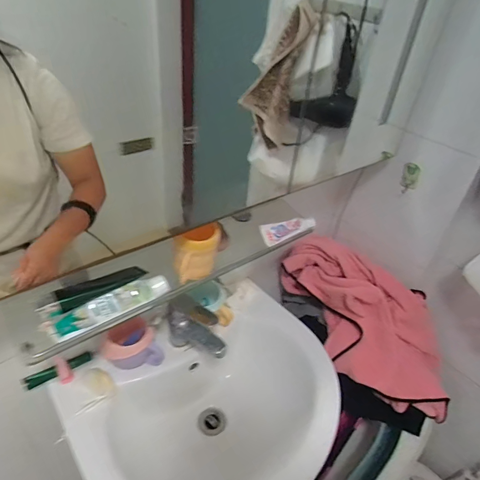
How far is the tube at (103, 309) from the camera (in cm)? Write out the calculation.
Edges: (40, 326), (168, 284)
Physical size: about 21.3 cm
Apparent size = sqrt((168 - 40)^2 + (326 - 284)^2) = 135 px
Focal length: about 360 px
Distance = focal length * physical size / apparent size = 360 * 21.3 / 135 = 56.8 cm
